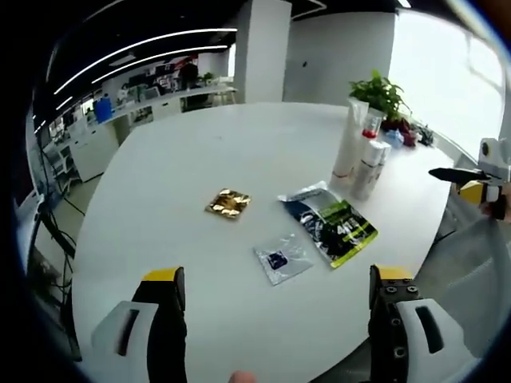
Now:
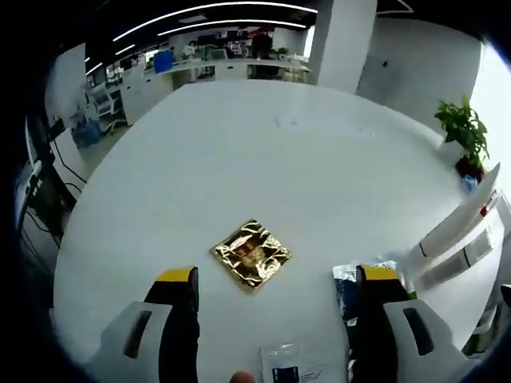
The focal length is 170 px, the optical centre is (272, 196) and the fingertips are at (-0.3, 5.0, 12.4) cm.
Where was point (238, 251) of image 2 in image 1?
[221, 203]
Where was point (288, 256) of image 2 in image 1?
[250, 199]
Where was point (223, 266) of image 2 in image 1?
[214, 212]
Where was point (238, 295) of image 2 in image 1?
[226, 224]
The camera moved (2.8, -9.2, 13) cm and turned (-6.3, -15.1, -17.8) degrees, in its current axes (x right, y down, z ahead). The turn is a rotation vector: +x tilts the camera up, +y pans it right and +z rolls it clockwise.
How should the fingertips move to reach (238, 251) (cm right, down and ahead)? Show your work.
In image 1: (221, 203)
Lens distortion: small
Corrected for the turn = (221, 203) rotated by (6.3, 15.1, 17.8) degrees = (270, 176)
Disparity in y = 176 - 251 = -75 px
Pixels from centre = 176 - 196 = -20 px
Depth = (focal length * move down - pixels from centre * move ahead) / disparity = (170 * (-9.2) - (-20) * 13) / (-75) = (-1564 - (-260)) / (-75) = -1304 / (-75) = 17.4 cm
Right of the camera ~ -3.7 cm
Down from the camera ~ 6.0 cm
Offset = (right, down, depth) - fingertips = (-3.7, 6.0, 17.4) - (-0.3, 5.0, 12.4) = (-3.4, 1.0, 5.0) cm
Between the fingers? no
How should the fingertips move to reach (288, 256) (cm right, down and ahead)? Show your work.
In image 1: (250, 199)
Lens distortion: small
Corrected for the turn = (250, 199) rotated by (6.3, 15.1, 17.8) degrees = (297, 181)
Disparity in y = 181 - 256 = -75 px
Pixels from centre = 181 - 196 = -15 px
Depth = (focal length * move down - pixels from centre * move ahead) / disparity = (170 * (-9.2) - (-15) * 13) / (-75) = (-1564 - (-195)) / (-75) = -1369 / (-75) = 18.3 cm
Right of the camera ~ 1.8 cm
Down from the camera ~ 6.9 cm
Offset = (right, down, depth) - fingertips = (1.8, 6.9, 18.3) - (-0.3, 5.0, 12.4) = (2.1, 1.9, 5.9) cm
Between the fingers? no
